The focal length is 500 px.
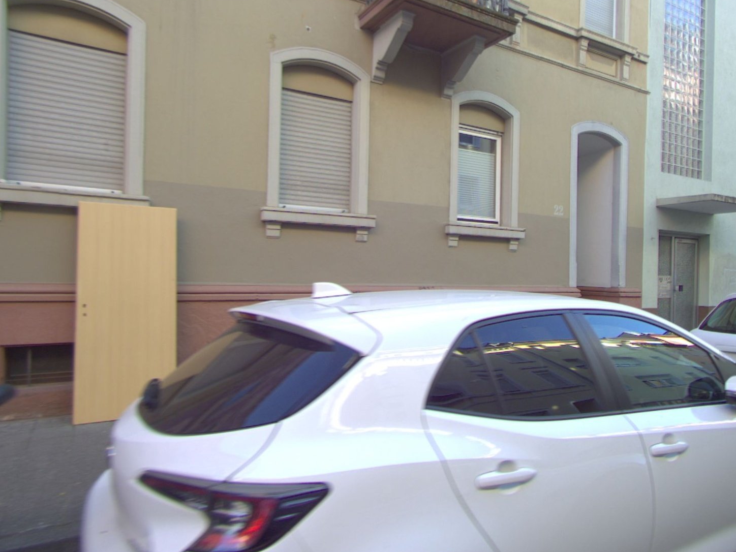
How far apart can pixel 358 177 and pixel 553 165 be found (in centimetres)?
355

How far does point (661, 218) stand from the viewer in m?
9.46

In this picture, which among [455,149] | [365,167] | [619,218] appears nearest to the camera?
[365,167]

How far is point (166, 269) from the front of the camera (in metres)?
5.01

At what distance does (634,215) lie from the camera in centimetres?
902

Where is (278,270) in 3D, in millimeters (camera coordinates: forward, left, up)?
(5791, 1026, 69)

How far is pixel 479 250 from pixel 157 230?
433 centimetres

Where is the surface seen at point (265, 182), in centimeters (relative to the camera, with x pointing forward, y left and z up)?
(567, 116, 102)

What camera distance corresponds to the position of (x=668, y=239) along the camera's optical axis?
9.91m

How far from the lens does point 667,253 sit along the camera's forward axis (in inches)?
390

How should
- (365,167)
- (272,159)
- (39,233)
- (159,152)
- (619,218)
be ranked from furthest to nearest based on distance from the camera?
(619,218)
(365,167)
(272,159)
(159,152)
(39,233)

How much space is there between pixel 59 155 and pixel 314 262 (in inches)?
109

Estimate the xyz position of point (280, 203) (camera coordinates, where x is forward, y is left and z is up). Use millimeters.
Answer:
(5966, 1042, 837)

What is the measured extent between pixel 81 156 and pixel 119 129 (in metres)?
0.44

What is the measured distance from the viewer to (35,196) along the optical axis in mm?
4561

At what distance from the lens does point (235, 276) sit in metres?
5.56

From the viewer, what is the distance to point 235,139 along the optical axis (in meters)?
5.48

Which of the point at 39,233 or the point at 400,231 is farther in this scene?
the point at 400,231

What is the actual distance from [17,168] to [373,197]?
12.2ft

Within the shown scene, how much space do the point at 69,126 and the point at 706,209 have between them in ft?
36.5

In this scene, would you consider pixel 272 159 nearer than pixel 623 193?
Yes

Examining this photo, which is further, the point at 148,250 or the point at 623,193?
the point at 623,193

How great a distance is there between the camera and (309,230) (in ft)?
19.5
